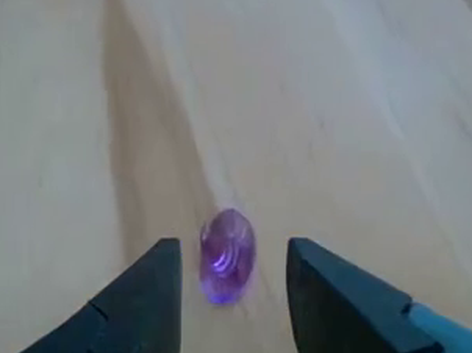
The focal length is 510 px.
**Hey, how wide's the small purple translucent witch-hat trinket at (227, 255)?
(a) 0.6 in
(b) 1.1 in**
a

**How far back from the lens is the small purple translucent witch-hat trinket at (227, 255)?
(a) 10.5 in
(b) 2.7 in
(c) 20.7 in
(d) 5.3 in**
d

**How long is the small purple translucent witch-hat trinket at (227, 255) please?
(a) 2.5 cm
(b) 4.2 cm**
a

